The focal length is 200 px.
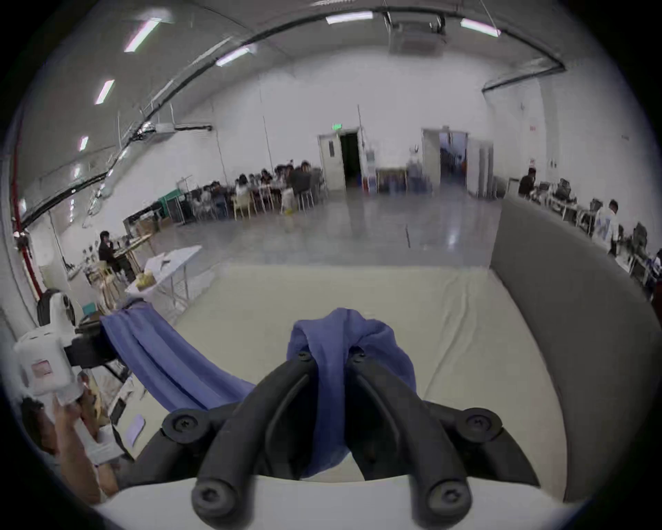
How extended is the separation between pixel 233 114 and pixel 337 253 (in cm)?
768.3

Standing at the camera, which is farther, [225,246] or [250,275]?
[225,246]

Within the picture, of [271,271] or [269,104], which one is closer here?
[271,271]

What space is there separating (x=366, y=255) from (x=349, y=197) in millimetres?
3743

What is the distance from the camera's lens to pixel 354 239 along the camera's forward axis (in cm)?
286.4

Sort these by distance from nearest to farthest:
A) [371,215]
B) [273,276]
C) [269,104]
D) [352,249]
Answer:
[273,276] → [352,249] → [371,215] → [269,104]

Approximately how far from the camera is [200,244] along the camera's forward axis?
379.9cm

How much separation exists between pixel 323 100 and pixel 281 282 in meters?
6.800

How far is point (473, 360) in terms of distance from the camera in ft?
1.830

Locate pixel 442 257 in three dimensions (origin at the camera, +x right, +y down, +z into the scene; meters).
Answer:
(1.357, -0.094, 2.142)

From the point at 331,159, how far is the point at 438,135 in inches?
149.59

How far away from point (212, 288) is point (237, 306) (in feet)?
1.151

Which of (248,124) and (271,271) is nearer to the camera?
(271,271)

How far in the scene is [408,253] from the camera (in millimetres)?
2309

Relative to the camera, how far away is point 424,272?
3.564 feet

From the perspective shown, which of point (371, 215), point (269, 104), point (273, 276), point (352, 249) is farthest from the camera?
point (269, 104)

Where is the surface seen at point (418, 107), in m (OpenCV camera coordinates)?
(2.804, -5.061, 4.535)

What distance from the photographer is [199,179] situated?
24.512 ft

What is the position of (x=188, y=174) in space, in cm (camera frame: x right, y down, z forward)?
(-706.9, -453.1, 738.0)

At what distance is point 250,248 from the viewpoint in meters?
3.083

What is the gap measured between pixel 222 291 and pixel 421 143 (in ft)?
22.516

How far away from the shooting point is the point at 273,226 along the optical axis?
12.997 ft

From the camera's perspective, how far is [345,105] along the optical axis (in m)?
5.042
